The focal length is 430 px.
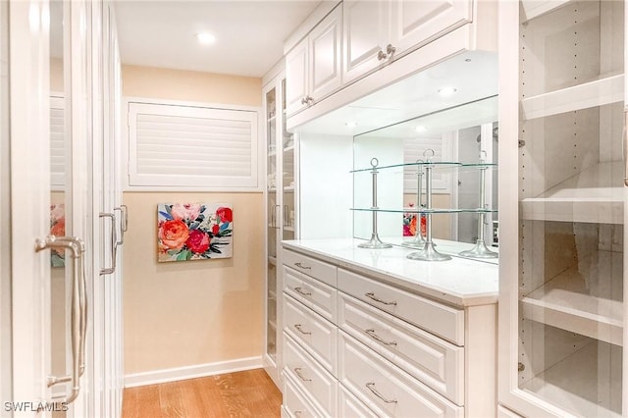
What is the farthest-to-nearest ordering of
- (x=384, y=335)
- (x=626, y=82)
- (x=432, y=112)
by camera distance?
(x=432, y=112), (x=384, y=335), (x=626, y=82)

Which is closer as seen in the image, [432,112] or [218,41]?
[432,112]

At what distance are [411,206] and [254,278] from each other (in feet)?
5.50

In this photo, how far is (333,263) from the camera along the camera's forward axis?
196 centimetres

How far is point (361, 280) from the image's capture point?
5.60 feet

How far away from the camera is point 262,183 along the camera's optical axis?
11.5 feet

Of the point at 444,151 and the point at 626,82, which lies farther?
the point at 444,151

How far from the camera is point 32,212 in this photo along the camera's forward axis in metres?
0.59

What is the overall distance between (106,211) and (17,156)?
3.87 ft

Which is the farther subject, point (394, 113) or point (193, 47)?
point (193, 47)

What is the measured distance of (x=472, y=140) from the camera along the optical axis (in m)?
1.97

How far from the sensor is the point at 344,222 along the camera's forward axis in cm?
287

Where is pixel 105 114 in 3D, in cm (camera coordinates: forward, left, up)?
(166, 80, 37)

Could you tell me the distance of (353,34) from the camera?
186 cm

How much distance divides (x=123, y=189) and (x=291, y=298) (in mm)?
1583

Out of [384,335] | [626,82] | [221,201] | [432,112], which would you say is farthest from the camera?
[221,201]

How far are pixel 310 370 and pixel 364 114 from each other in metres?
1.33

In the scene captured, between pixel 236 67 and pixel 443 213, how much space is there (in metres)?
1.98

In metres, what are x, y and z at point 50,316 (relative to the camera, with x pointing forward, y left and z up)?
(0.74, 0.45, -0.18)

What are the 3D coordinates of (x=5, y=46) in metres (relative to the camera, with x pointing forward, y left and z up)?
(0.55, 0.39, 0.21)

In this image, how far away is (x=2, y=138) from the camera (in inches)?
21.4

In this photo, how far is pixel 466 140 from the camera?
199cm

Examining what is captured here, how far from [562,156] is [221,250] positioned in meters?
2.72
